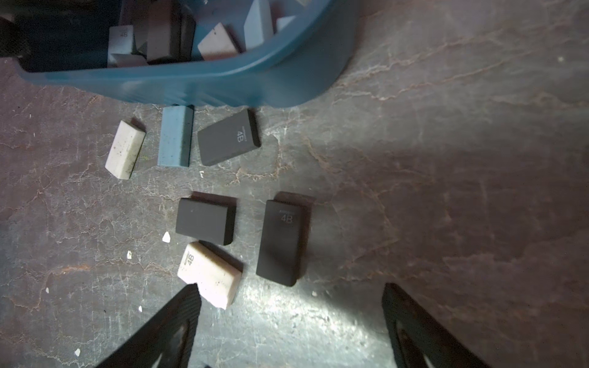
| range to the black eraser located at [228, 138] from gripper tips | 10.1 cm |
| in-plane offset from the tool axis to the blue eraser located at [175, 136] | left: 9.1 cm, then up: 4.5 cm |
| the blue eraser located at [175, 136] camera distance | 16.1 cm |
